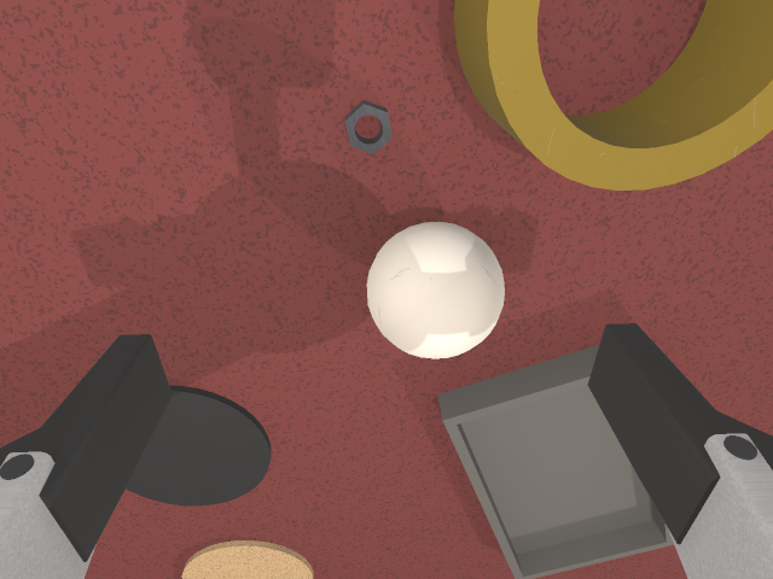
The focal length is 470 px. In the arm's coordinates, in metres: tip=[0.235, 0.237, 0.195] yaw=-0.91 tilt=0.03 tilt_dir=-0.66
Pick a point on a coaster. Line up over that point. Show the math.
Coaster: at (202, 451)
Going straight down, the gripper lands at: (370, 209)
Offset right in the picture: about -0.100 m
Offset up in the picture: about -0.143 m
Picture right, in the arm's axes = (cos(yaw), sin(yaw)) = (cos(-0.91), sin(-0.91)) = (0.614, -0.790)
Picture up, in the arm's axes = (-sin(yaw), cos(yaw)) = (0.790, 0.614)
Move = offset right * picture right + offset up * picture up = -0.100 * (0.614, -0.790) + (-0.143) * (0.790, 0.614) = (-0.174, -0.009) m
New position = tip + move = (0.235, 0.237) + (-0.174, -0.009) = (0.061, 0.228) m
Distance to move = sqrt((-0.174)^2 + (-0.009)^2) = 0.174 m
Lined up already (within 0.02 m)? 0.174 >= 0.02, so no
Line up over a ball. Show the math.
Ball: at (435, 290)
Going straight down, the gripper lands at: (370, 209)
Offset right in the picture: about 0.021 m
Offset up in the picture: about -0.010 m
Picture right, in the arm's axes = (cos(yaw), sin(yaw)) = (cos(-0.91), sin(-0.91)) = (0.614, -0.790)
Picture up, in the arm's axes = (-sin(yaw), cos(yaw)) = (0.790, 0.614)
Move = offset right * picture right + offset up * picture up = 0.021 * (0.614, -0.790) + (-0.010) * (0.790, 0.614) = (0.005, -0.023) m
New position = tip + move = (0.235, 0.237) + (0.005, -0.023) = (0.240, 0.214) m
Distance to move = sqrt(0.005^2 + (-0.023)^2) = 0.024 m
Lined up already (within 0.02 m)? 0.024 >= 0.02, so no
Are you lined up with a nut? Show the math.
Nut: at (376, 140)
Going straight down, the gripper lands at: (370, 209)
Offset right in the picture: about 0.003 m
Offset up in the picture: about 0.030 m
Picture right, in the arm's axes = (cos(yaw), sin(yaw)) = (cos(-0.91), sin(-0.91)) = (0.614, -0.790)
Picture up, in the arm's axes = (-sin(yaw), cos(yaw)) = (0.790, 0.614)
Move = offset right * picture right + offset up * picture up = 0.003 * (0.614, -0.790) + 0.030 * (0.790, 0.614) = (0.026, 0.016) m
New position = tip + move = (0.235, 0.237) + (0.026, 0.016) = (0.261, 0.253) m
Distance to move = sqrt(0.026^2 + 0.016^2) = 0.031 m
Lined up (within 0.02 m)? 0.031 >= 0.02, so no
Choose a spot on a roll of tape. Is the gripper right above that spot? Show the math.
Roll of tape: at (640, 130)
Going straight down, the gripper lands at: (370, 209)
Offset right in the picture: about 0.090 m
Offset up in the picture: about 0.038 m
Picture right, in the arm's axes = (cos(yaw), sin(yaw)) = (cos(-0.91), sin(-0.91)) = (0.614, -0.790)
Picture up, in the arm's axes = (-sin(yaw), cos(yaw)) = (0.790, 0.614)
Move = offset right * picture right + offset up * picture up = 0.090 * (0.614, -0.790) + 0.038 * (0.790, 0.614) = (0.085, -0.048) m
New position = tip + move = (0.235, 0.237) + (0.085, -0.048) = (0.320, 0.189) m
Distance to move = sqrt(0.085^2 + (-0.048)^2) = 0.098 m
Lined up (within 0.02 m)? 0.098 >= 0.02, so no
